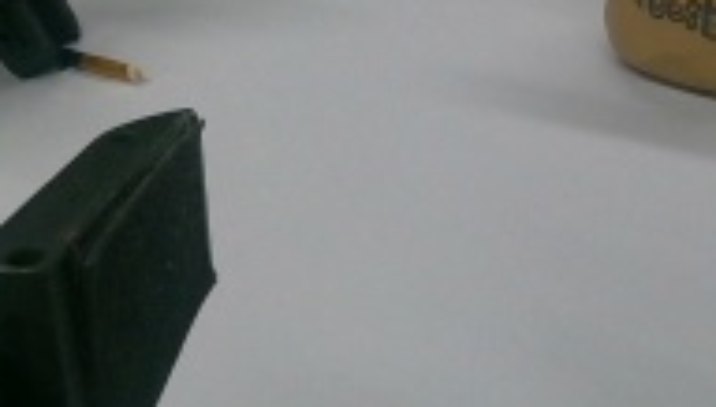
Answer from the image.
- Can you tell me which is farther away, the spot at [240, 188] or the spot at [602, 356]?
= spot at [240, 188]
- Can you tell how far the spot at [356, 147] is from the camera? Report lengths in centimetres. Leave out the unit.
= 29.2
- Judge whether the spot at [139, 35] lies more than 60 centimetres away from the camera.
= no
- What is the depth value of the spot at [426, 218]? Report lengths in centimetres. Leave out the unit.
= 25.3
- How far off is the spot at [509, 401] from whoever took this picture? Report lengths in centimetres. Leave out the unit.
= 19.5
